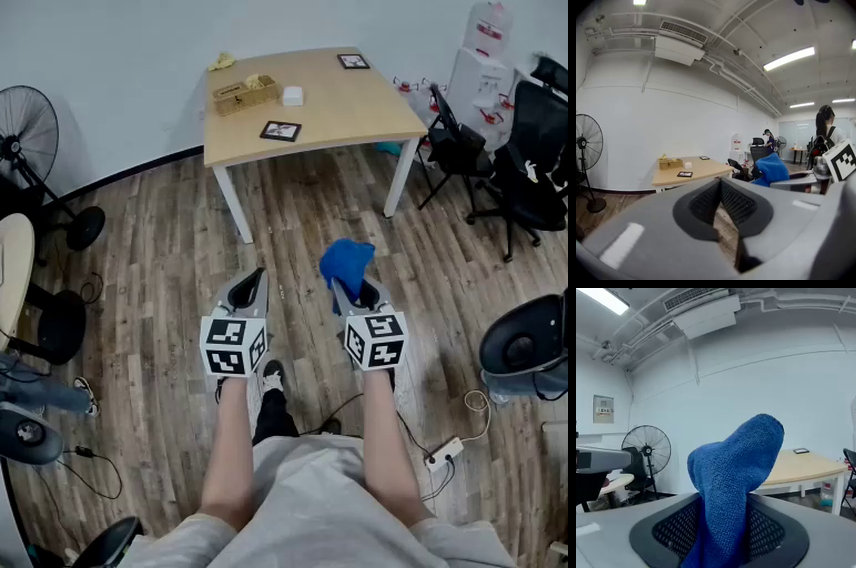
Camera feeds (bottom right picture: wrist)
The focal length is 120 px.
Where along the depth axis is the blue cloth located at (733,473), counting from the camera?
8 cm

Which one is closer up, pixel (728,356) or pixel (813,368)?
pixel (813,368)

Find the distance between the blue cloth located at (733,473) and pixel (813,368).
217 cm

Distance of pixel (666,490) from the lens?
226 cm

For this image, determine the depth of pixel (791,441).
153 cm

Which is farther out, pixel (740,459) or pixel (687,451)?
pixel (687,451)

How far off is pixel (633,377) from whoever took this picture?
277 cm

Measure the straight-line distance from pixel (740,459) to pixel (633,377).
371 cm

